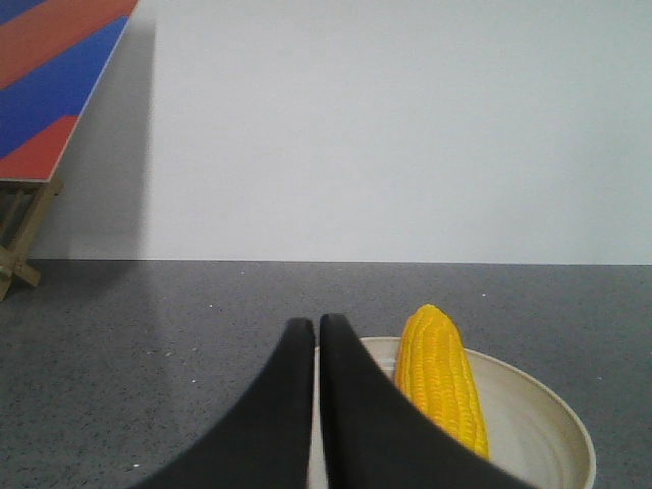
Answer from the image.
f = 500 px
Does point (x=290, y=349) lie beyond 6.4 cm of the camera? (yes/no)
Yes.

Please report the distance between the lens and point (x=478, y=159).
64.7 cm.

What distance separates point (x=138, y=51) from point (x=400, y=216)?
38.9 cm.

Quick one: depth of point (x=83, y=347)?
44.2 cm.

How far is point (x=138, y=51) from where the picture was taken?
61.8 cm.

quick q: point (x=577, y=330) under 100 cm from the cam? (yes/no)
Yes.

